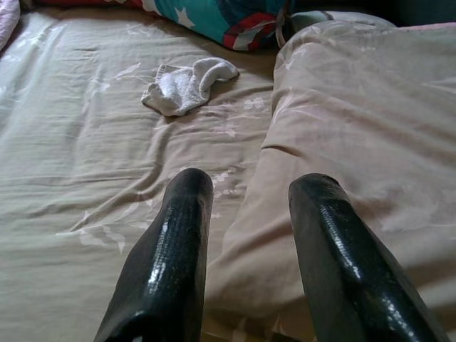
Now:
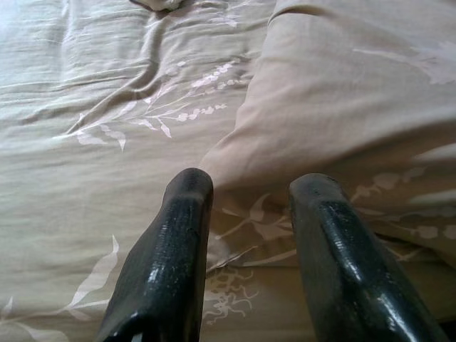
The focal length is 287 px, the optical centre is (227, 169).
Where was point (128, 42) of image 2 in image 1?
[137, 143]
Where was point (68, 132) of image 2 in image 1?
[72, 230]
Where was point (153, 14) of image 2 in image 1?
[162, 118]
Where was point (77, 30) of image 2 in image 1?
[93, 128]
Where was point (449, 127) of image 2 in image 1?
hidden
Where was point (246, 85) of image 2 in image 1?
[239, 196]
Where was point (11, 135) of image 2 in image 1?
[17, 229]
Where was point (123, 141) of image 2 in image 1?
[122, 244]
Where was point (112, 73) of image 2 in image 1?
[120, 172]
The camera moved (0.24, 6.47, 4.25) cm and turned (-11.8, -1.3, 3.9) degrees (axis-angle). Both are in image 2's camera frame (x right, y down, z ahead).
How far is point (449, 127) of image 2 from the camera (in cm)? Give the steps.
In image 1: hidden, so can't triangulate
Depth by eye ≈ 19.8 cm
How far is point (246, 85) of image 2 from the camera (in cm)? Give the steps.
In image 1: (239, 196)
Lens distortion: small
Corrected for the turn = (239, 196) rotated by (11.8, 1.3, -3.9) degrees = (245, 136)
Shift in y = 136 - 85 = 51 px
Pixels from centre = 136 - 169 = -33 px
Depth = (focal length * move down - pixels from centre * move ahead) / shift = (287 * 6.47 - (-33) * 4.25) / 51 = (1856.89 - (-140.25)) / 51 = 1997.14 / 51 = 39.2 cm
